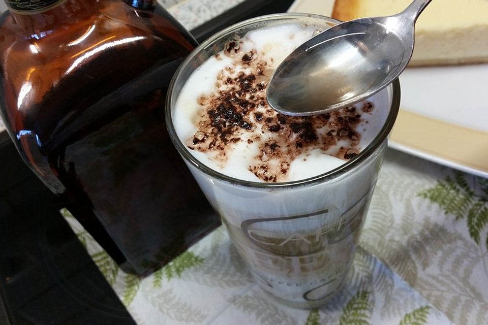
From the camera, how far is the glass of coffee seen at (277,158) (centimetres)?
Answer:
around 26.6 centimetres
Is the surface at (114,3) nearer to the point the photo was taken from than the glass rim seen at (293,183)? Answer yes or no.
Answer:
no
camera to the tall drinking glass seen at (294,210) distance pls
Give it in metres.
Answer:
around 0.261 metres
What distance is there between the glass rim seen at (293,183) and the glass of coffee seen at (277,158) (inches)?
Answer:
around 0.9 inches
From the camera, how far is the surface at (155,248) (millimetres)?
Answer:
around 374 millimetres
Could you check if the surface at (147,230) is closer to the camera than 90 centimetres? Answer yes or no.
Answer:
yes
